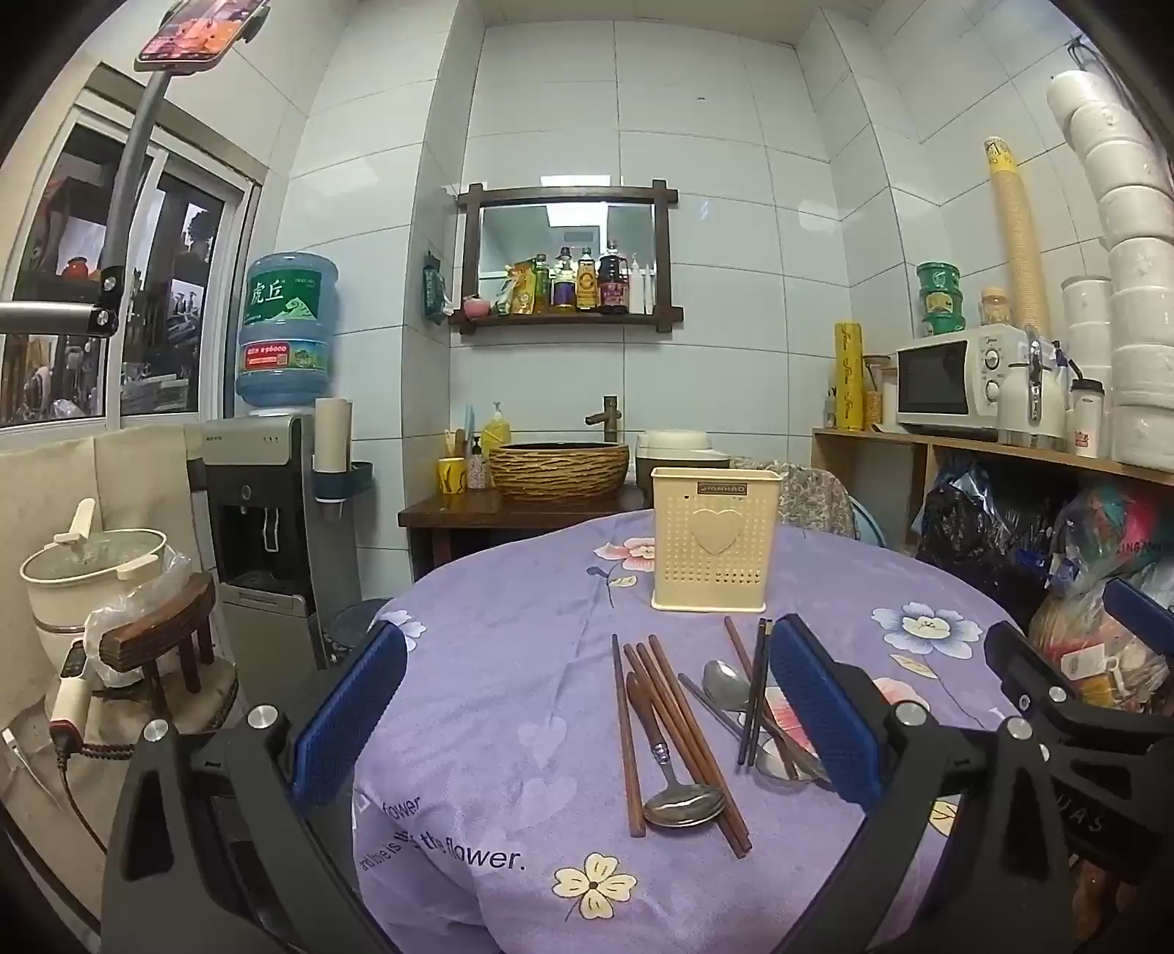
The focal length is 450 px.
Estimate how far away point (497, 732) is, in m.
0.28
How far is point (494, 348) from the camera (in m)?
1.43
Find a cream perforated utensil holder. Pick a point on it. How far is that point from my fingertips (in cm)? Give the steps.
Where the fingertips would meet: pixel (587, 610), depth ≈ 13.1 cm
Cream perforated utensil holder: pixel (715, 518), depth ≈ 45.8 cm
Ahead = object depth − fingertip depth = 45.8 − 13.1 = 32.7 cm
Right of the fingertips ≈ 13.4 cm
Down from the fingertips ≈ -0.8 cm
Total distance = √(ahead² + right² + down²) = √(32.7² + 13.4² + (-0.8)²) = 35.3 cm
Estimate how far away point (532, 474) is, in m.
1.08
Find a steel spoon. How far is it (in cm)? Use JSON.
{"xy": [682, 806], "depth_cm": 19.8}
